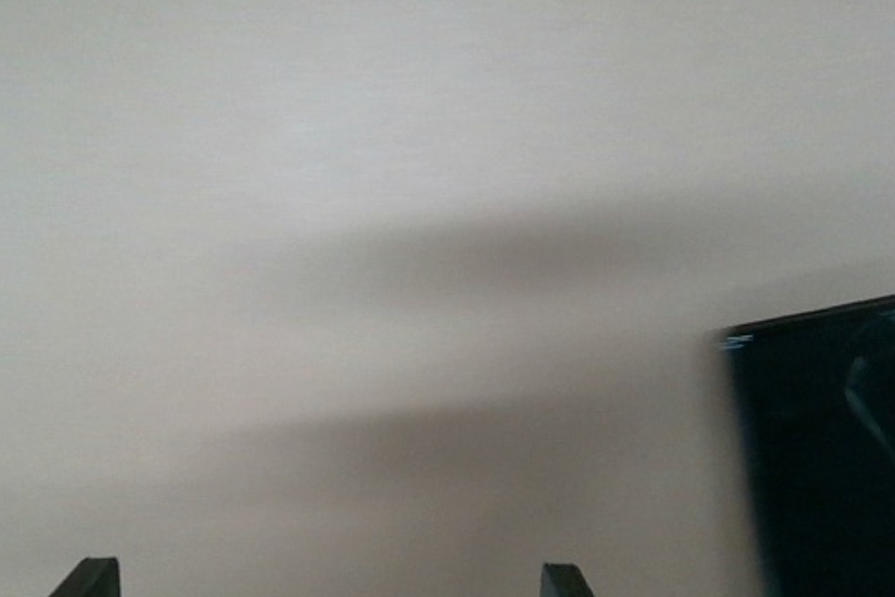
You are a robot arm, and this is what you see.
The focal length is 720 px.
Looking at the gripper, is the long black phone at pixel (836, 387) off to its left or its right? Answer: right
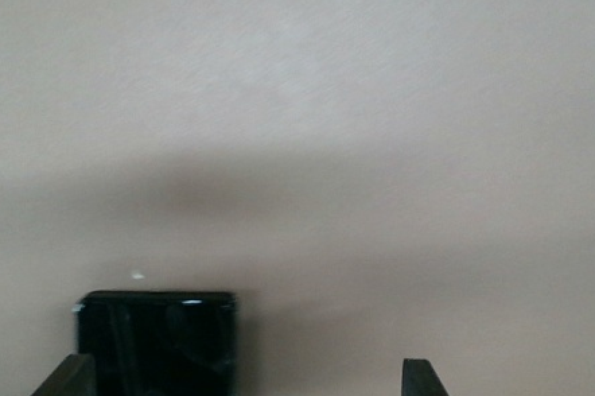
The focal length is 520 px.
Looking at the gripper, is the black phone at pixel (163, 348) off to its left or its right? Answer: left
